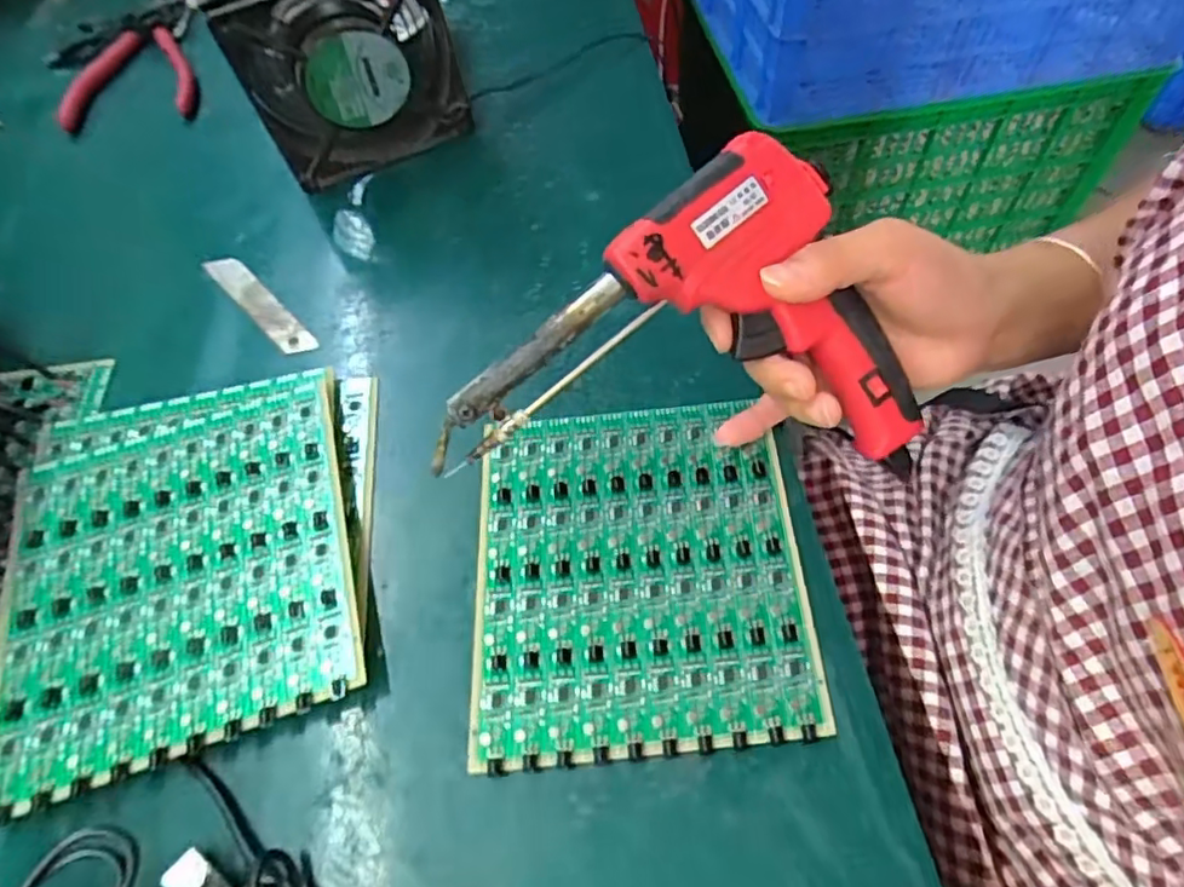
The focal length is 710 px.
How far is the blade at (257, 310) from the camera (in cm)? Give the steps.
Endpoints: (217, 260), (306, 352)
True size ≈ 7.3 cm
Size in pixels = √((306 − 217)² + (352 − 260)²) = 128 px
Depth = focal length × true size / size in pixels = 710 × 7.3 / 128 = 40.5 cm
